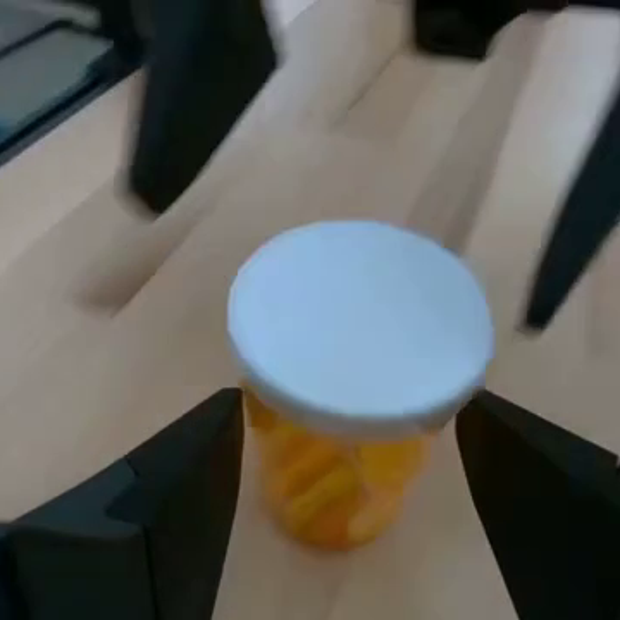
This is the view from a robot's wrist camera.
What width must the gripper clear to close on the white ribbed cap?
About 4.4 centimeters across.

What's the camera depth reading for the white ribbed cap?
Somewhere near 9.5 centimeters.

